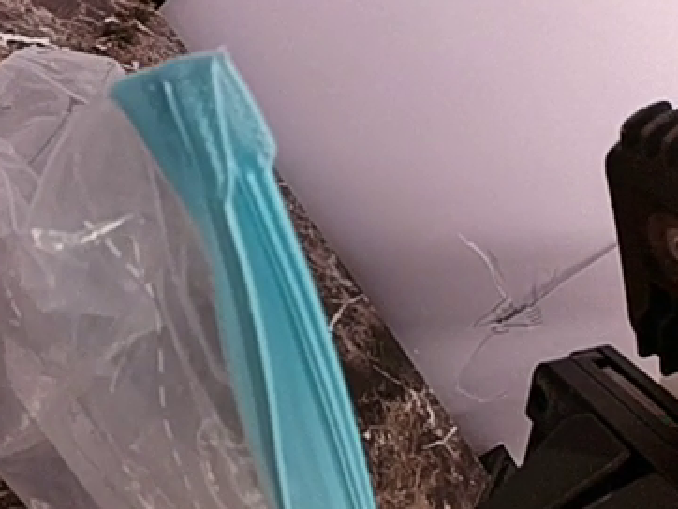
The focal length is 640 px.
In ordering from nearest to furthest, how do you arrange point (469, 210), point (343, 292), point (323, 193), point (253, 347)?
point (253, 347) → point (343, 292) → point (469, 210) → point (323, 193)

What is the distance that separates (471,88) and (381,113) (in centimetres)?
10.5

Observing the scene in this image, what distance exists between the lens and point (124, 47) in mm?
595

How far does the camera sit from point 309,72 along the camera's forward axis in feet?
2.424

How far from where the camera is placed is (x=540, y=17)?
63.1 centimetres

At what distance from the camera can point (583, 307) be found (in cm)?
65.5

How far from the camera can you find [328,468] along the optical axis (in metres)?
0.085

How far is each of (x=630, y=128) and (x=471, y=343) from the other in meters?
0.627

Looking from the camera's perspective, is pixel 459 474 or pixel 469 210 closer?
pixel 459 474

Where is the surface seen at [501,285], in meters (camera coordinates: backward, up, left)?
(-0.687, -0.032, -0.177)

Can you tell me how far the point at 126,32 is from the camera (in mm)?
622

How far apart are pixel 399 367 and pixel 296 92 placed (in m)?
0.345

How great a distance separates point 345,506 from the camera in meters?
0.092

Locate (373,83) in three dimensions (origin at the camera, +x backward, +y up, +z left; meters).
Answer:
(-0.711, 0.194, -0.040)

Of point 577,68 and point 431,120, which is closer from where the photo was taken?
point 577,68

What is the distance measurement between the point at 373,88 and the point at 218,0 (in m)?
0.245

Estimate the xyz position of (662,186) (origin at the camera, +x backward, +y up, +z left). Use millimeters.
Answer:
(-98, 12, -54)

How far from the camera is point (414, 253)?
719mm

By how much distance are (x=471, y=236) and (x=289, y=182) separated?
22.5 centimetres

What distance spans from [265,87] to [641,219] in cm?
69.8

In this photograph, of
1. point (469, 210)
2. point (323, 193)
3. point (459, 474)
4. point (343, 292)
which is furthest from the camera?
point (323, 193)

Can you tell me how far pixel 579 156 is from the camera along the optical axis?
0.637 metres
